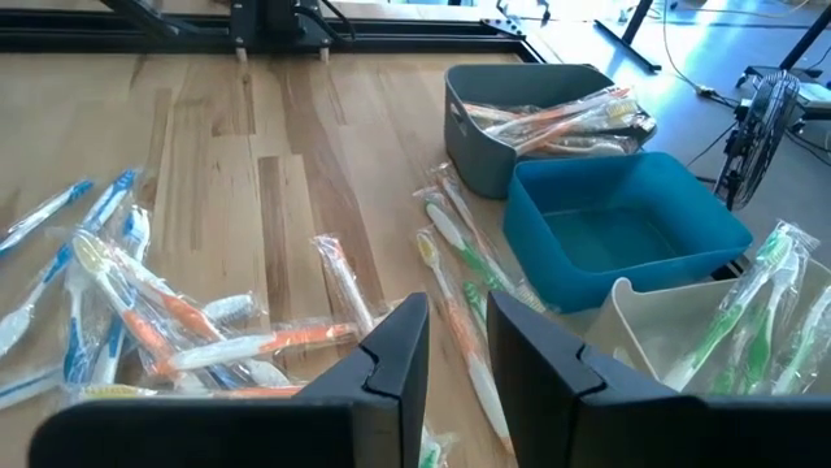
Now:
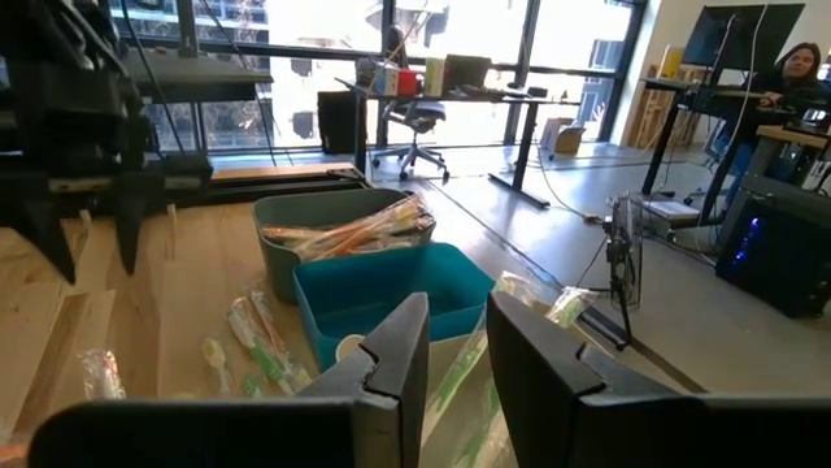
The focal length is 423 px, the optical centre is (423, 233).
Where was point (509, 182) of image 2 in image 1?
[618, 34]
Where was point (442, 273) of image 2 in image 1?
[651, 185]
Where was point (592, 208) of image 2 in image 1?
[709, 79]
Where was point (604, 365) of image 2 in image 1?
on the gripper
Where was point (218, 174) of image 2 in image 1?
[361, 11]
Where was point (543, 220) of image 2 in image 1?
[649, 87]
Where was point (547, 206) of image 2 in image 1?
[657, 70]
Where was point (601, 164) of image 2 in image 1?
[731, 21]
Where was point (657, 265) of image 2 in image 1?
[770, 160]
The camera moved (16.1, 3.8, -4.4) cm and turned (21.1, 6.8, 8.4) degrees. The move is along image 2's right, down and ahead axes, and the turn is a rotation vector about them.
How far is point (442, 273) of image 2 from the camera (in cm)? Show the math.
Same point in image 1: (651, 185)
Lens distortion: small
With the camera's turn undone = (651, 185) rotated by (-21.1, -6.8, -8.4) degrees = (594, 313)
Disparity in x = 594 - 442 = 152 px
Pixels from centre = 594 - 423 = 171 px
Depth = (focal length * move right - pixels from centre * move ahead) / disparity = (423 * 16.1 - 171 * (-4.4)) / 152 = (6810.3 - (-752.4)) / 152 = 7562.7 / 152 = 49.8 cm
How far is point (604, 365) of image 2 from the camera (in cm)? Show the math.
Same point in image 1: it moves with the camera, so can't triangulate
Depth ~ 6.6 cm
